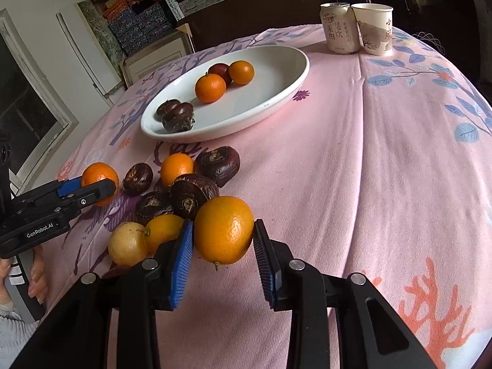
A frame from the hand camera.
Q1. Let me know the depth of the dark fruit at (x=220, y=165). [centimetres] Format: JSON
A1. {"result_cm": 18.0}

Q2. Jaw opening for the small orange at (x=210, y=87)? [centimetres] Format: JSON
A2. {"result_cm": 4.6}

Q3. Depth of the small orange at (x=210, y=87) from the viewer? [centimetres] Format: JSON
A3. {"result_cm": 27.1}

